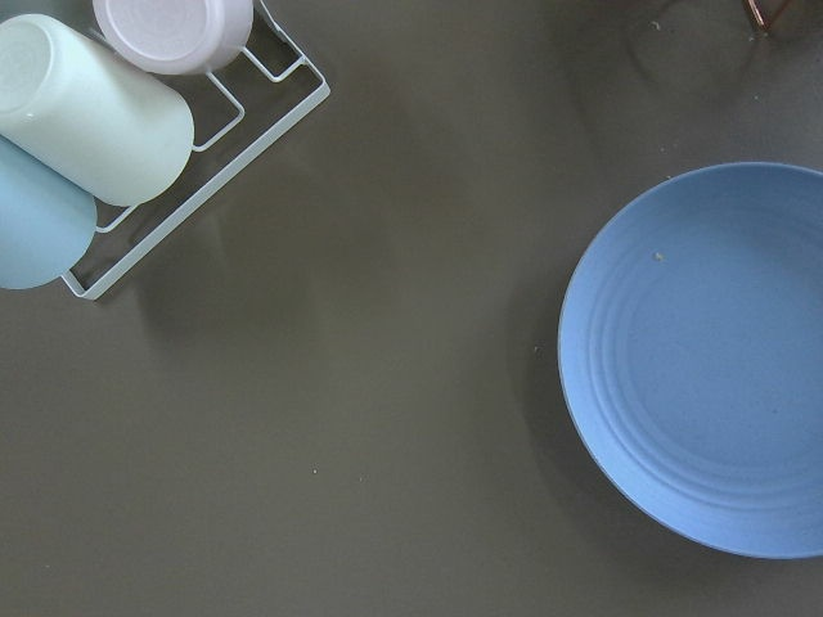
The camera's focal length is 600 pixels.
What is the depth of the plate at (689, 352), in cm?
34.7
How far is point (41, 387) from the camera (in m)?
0.420
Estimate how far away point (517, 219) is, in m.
0.394
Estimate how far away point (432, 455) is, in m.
0.381
